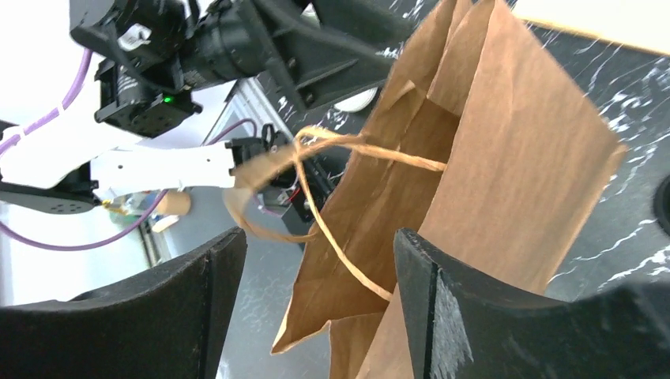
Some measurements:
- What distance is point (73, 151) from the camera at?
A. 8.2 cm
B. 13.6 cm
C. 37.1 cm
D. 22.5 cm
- C
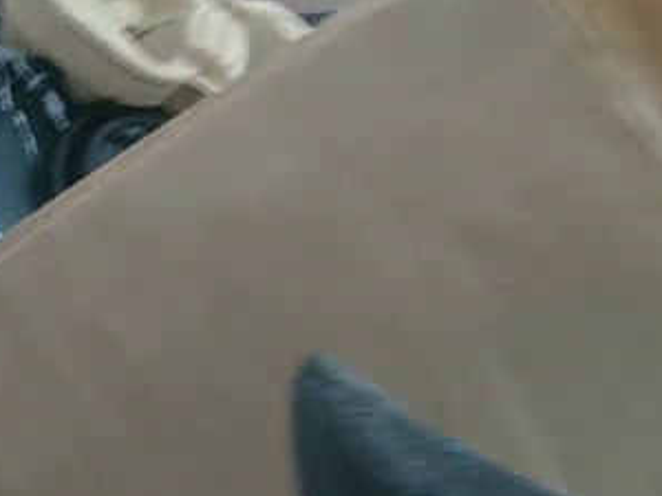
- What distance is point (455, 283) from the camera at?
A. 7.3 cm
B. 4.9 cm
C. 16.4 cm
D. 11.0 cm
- C
